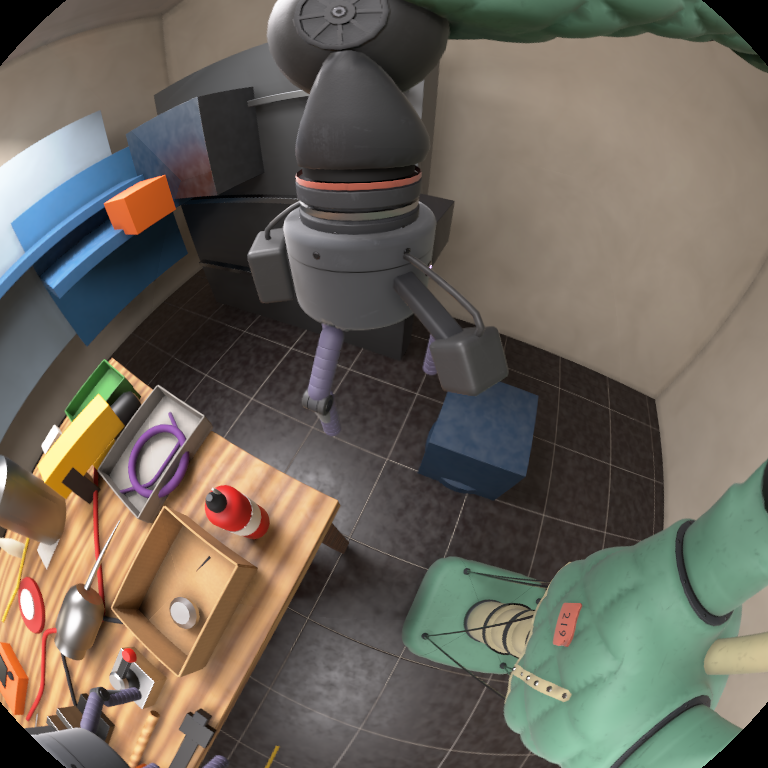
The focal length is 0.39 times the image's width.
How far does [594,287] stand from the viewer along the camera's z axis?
4.542 ft

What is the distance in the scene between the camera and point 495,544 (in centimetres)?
117.2

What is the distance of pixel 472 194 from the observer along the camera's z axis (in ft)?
4.362

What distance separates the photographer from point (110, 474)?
549 millimetres

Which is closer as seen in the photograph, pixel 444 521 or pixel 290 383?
pixel 444 521

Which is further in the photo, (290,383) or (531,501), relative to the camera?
(290,383)

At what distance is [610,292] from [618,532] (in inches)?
53.42

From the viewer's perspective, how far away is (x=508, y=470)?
1024 mm

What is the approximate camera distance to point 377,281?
13.6 centimetres

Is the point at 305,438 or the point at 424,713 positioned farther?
the point at 305,438

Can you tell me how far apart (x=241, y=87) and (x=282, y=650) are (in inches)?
95.77

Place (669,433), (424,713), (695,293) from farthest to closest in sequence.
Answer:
(669,433)
(695,293)
(424,713)

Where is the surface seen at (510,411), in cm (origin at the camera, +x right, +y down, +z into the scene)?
(52.8, 11.5, 117.5)

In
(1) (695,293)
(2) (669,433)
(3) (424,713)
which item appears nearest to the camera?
(3) (424,713)

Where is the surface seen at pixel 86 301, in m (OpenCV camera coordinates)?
(-1.778, -0.493, 1.115)

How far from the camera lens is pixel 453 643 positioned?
30.53 inches

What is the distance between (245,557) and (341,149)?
2.163 feet

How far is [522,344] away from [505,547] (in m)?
1.330

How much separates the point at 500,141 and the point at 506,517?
181.4 centimetres

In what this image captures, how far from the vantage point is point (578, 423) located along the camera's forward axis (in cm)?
154.8

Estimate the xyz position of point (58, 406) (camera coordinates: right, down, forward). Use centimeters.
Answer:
(-257.1, 17.8, 135.9)

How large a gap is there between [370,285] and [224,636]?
26.82 inches

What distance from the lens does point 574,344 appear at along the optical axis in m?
1.736
